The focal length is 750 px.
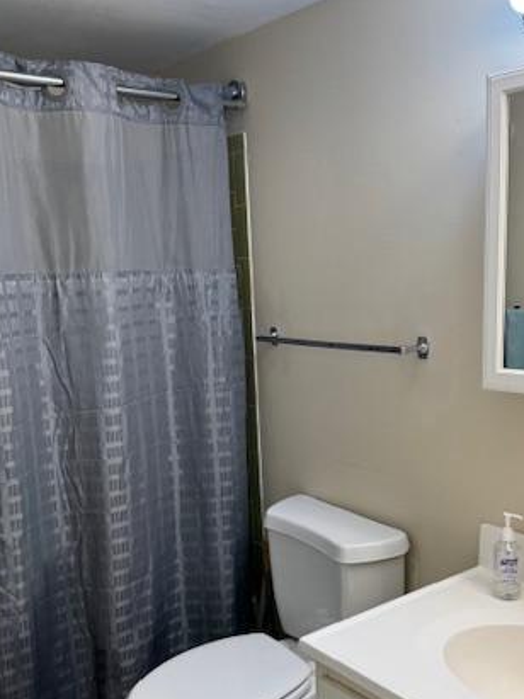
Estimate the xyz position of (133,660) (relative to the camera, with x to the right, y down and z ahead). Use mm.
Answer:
(-378, 918, 2186)

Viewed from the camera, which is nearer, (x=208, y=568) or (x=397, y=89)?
(x=397, y=89)

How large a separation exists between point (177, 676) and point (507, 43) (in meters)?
1.66

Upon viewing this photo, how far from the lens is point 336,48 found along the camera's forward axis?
2.02 m

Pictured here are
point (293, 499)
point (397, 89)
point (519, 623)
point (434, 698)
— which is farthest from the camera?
point (293, 499)

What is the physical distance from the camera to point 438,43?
5.74 ft

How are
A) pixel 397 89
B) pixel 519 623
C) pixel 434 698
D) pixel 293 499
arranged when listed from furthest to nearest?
1. pixel 293 499
2. pixel 397 89
3. pixel 519 623
4. pixel 434 698

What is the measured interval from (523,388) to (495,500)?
35cm

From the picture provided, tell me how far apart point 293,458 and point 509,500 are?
804mm

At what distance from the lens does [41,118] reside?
2.07 m

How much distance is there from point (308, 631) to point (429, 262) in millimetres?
1063

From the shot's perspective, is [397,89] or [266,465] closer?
[397,89]

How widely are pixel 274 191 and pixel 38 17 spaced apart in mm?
784

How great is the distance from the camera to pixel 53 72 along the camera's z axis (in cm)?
206

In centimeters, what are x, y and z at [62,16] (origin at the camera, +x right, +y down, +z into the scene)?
(-54, -90, 215)

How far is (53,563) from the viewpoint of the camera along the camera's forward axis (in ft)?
6.92

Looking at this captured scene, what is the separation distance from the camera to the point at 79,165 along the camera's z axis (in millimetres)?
2079

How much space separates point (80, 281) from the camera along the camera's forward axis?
6.90 feet

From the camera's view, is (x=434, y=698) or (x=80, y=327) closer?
(x=434, y=698)

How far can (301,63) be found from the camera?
2135 mm

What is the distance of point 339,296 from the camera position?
82.1 inches

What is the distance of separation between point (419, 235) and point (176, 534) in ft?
3.85

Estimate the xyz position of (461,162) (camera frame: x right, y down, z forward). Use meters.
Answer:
(0.45, -0.42, 1.71)
